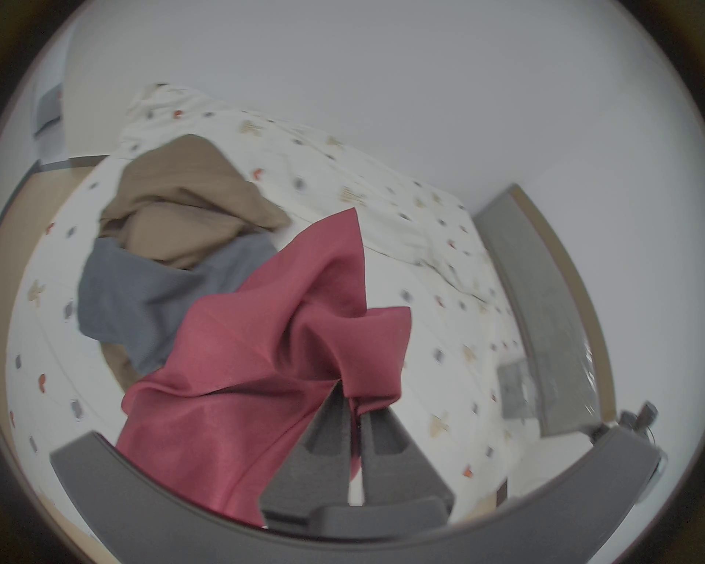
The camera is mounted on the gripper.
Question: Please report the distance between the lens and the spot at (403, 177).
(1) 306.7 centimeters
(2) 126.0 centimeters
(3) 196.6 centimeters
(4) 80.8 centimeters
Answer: 4

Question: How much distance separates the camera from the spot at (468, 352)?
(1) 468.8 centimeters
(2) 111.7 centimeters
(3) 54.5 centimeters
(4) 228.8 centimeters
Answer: 3

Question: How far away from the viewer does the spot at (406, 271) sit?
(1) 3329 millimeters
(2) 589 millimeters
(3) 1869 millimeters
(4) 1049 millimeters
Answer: 2

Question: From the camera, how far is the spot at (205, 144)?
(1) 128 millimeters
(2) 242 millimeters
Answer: 2

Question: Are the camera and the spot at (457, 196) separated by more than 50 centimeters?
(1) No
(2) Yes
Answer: 2

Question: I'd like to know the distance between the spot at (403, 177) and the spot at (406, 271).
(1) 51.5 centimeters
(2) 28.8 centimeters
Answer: 1

